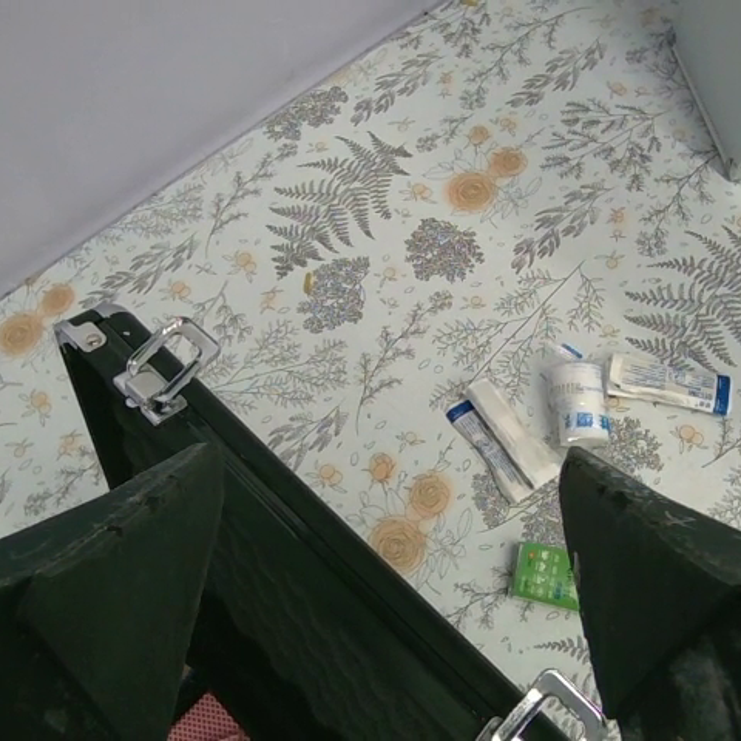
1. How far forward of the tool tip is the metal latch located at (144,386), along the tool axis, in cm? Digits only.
7.6
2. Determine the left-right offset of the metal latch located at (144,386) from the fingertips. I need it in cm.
left 9.3
